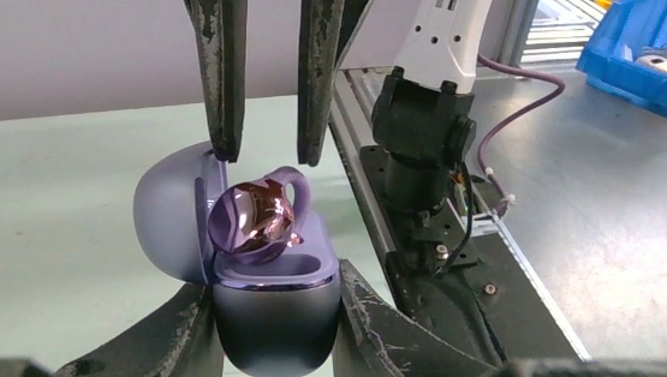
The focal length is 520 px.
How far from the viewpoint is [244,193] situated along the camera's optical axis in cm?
10.7

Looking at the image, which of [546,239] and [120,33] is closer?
[546,239]

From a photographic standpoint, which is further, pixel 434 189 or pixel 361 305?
pixel 434 189

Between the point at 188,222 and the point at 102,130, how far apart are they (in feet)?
2.039

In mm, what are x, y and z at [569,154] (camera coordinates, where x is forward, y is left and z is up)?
(647, -281, 41)

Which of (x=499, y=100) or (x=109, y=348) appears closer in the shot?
(x=109, y=348)

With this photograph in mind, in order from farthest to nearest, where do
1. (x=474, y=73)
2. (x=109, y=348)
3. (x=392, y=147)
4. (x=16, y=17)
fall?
1. (x=16, y=17)
2. (x=392, y=147)
3. (x=474, y=73)
4. (x=109, y=348)

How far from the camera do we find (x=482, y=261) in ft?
1.643

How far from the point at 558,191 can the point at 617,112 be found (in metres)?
0.218

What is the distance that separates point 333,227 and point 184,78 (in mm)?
364

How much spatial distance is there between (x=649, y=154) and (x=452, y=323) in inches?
15.00

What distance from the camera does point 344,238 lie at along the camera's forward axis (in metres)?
0.522

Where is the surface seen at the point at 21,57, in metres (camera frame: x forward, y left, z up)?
(0.671, 0.425, 0.180)

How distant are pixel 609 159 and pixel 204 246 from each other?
0.645m

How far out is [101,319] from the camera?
0.429 meters

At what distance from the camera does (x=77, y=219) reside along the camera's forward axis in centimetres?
52.5

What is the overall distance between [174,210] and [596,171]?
2.034 ft

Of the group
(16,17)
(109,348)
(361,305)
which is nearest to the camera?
(109,348)

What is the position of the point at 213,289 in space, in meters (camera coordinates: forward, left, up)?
(0.107, 0.026, -0.021)

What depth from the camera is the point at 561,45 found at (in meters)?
0.896

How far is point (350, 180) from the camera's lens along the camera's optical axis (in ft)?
1.967

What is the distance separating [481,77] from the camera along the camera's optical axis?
79.5cm

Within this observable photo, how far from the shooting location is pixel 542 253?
0.515 meters
